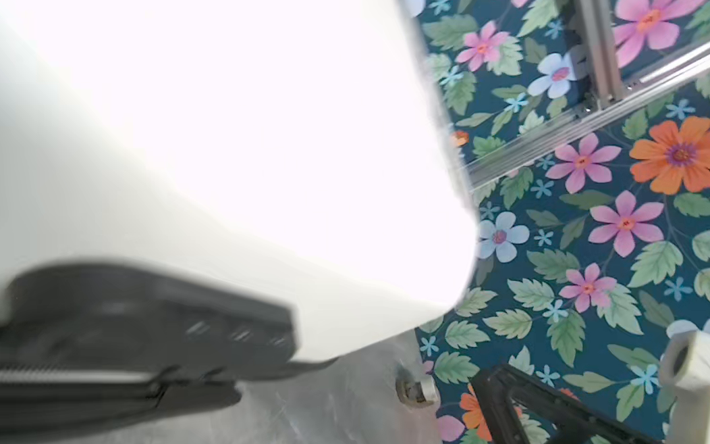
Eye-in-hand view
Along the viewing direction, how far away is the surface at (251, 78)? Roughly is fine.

about 4 inches

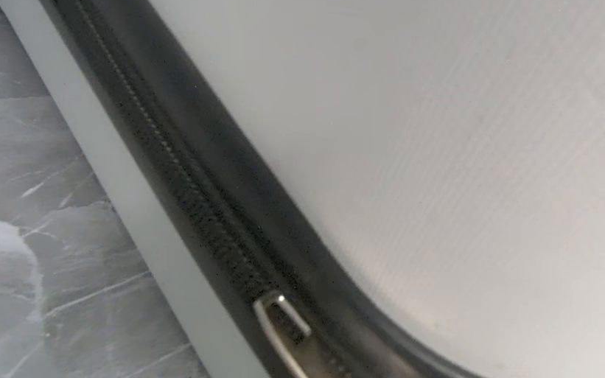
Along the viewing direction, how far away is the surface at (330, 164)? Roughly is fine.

about 3 inches

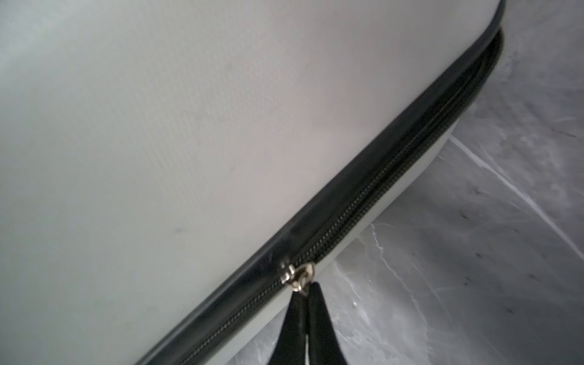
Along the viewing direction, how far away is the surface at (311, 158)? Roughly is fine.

about 3 inches

